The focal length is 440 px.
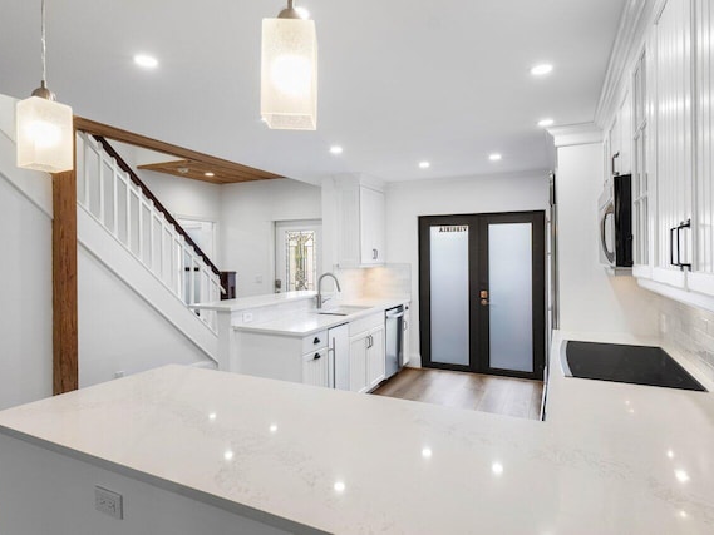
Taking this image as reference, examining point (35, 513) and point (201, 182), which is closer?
point (35, 513)

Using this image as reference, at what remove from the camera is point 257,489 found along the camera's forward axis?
0.91 meters

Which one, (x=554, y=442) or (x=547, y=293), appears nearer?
(x=554, y=442)

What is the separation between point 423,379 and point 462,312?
3.06 feet

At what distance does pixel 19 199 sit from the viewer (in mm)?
3184

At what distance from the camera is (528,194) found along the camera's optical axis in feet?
16.3

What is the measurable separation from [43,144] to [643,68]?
2162 millimetres

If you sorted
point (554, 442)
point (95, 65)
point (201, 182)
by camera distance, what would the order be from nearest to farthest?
1. point (554, 442)
2. point (95, 65)
3. point (201, 182)

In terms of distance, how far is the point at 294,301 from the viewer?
4.12 m

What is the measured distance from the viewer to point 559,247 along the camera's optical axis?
10.4 ft

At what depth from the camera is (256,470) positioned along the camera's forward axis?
983 mm

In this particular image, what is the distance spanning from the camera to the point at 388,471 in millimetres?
969

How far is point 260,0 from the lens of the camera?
165 cm

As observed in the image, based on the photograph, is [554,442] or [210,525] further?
[554,442]

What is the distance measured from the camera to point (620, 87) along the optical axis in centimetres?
225

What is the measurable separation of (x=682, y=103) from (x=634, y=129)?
2.61 ft

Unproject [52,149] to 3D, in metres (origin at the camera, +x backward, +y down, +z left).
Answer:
(-1.32, -0.36, 0.92)

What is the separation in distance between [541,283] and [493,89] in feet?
9.74

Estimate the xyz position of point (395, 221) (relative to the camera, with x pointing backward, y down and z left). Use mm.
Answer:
(-5607, -591, -493)

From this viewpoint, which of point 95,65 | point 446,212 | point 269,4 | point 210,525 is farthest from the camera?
point 446,212

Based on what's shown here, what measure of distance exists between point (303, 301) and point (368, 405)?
2.98 meters

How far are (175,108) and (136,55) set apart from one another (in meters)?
0.73

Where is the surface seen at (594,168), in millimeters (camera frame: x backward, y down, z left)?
(-3086, -692, -1655)
